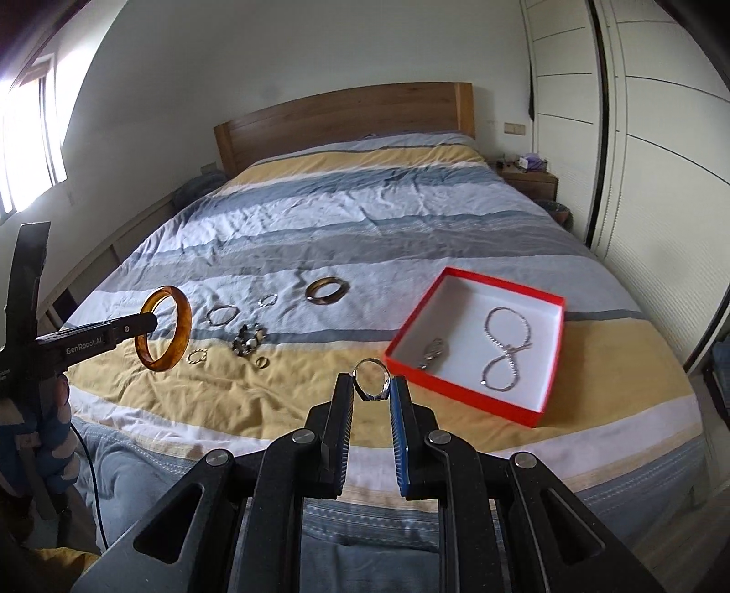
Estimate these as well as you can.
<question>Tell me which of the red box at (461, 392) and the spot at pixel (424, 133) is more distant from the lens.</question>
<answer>The spot at pixel (424, 133) is more distant.</answer>
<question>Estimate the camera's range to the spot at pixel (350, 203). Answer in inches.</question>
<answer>Its depth is about 35.2 inches.</answer>
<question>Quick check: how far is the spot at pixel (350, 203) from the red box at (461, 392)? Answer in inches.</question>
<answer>It's about 30.3 inches.</answer>
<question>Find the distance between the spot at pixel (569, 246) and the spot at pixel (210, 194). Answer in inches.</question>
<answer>70.8 inches</answer>
